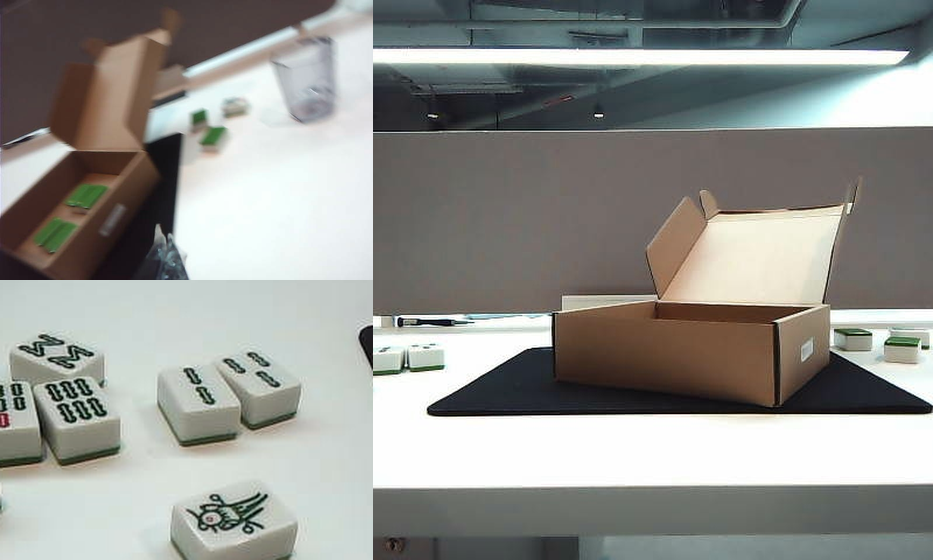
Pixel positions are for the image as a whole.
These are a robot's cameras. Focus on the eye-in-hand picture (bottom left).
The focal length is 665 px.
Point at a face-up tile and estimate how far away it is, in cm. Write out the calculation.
Pixel: (234, 531)
Endpoints: (177, 551), (289, 511)
Size in pixels = √((289 − 177)² + (551 − 511)²) = 119 px
Physical size ≈ 4.9 cm
Distance from the camera = focal length × physical size / size in pixels = 665 × 4.9 / 119 = 27.4 cm
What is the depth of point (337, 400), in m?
0.39
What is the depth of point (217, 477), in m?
0.33
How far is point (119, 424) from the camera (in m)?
0.33
